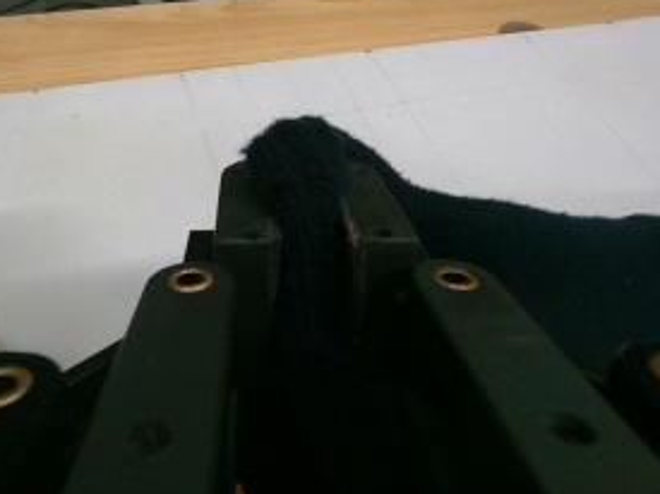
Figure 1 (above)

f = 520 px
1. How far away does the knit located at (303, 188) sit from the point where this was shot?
10.0 cm
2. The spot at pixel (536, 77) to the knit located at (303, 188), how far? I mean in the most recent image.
30.7 cm
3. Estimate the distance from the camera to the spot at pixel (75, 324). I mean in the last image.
19.8 cm
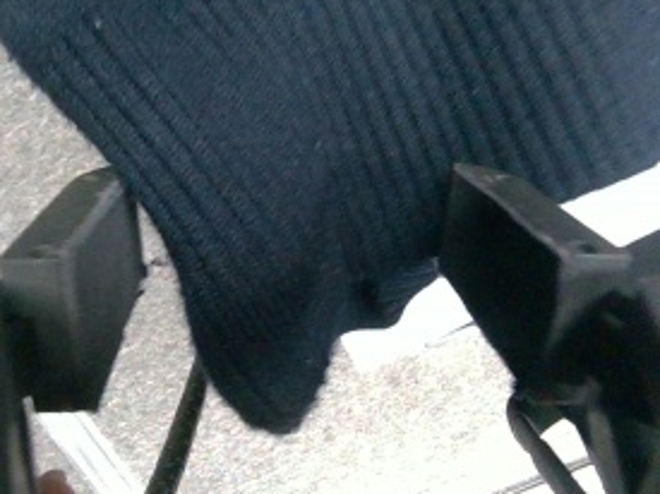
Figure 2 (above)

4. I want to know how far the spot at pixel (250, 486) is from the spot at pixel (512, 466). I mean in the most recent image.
53.1 cm
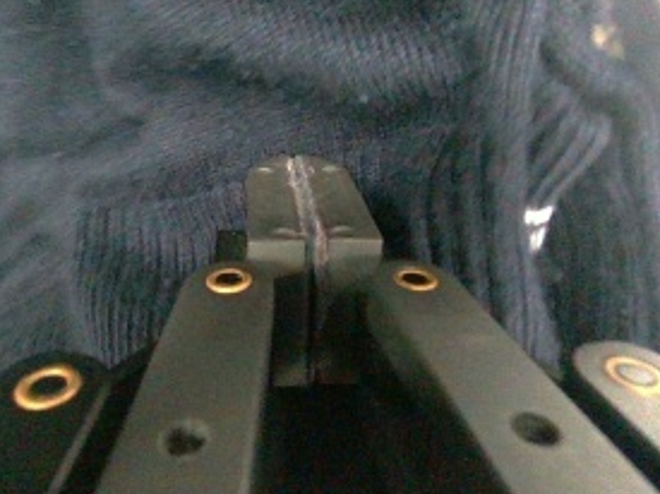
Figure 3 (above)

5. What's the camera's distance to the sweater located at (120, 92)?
13.4 cm
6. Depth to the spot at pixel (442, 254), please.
12.5 cm
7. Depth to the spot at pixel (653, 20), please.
13.3 cm
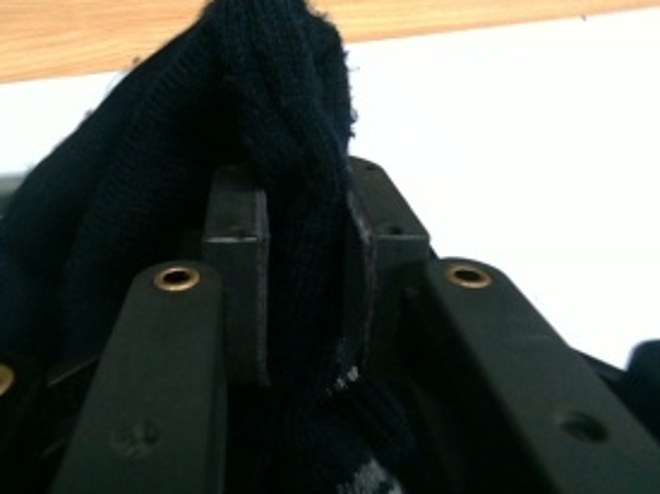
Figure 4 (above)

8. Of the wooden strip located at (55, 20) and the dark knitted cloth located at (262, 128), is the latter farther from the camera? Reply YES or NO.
NO
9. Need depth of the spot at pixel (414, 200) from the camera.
24.2 cm
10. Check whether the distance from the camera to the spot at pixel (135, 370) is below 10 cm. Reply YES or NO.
YES
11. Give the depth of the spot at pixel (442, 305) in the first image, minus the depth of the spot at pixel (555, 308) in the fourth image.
-16.0 cm
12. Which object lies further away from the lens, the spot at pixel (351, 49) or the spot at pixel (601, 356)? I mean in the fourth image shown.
the spot at pixel (351, 49)
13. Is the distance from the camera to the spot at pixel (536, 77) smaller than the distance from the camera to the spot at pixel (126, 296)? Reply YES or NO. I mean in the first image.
NO
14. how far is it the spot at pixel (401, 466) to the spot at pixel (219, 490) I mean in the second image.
37.7 cm
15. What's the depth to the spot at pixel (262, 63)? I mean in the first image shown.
31.0 cm
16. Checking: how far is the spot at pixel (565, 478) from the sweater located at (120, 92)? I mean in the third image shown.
13.0 cm
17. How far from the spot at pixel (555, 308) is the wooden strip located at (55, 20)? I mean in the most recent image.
28.3 cm
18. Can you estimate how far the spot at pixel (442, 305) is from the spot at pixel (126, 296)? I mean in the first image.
16.9 cm
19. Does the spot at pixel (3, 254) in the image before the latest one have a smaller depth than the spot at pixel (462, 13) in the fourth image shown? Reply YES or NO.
YES
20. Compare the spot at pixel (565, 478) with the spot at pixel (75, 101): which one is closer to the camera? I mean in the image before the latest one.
the spot at pixel (565, 478)
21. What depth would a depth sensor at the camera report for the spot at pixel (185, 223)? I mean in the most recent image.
10.7 cm
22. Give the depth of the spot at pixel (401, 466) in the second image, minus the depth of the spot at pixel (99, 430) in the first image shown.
104.2 cm
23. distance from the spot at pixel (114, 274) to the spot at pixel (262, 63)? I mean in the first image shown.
16.5 cm
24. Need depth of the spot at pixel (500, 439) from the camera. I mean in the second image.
108.6 cm
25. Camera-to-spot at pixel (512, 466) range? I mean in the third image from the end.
110.7 cm
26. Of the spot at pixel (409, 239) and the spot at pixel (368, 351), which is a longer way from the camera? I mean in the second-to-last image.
the spot at pixel (409, 239)
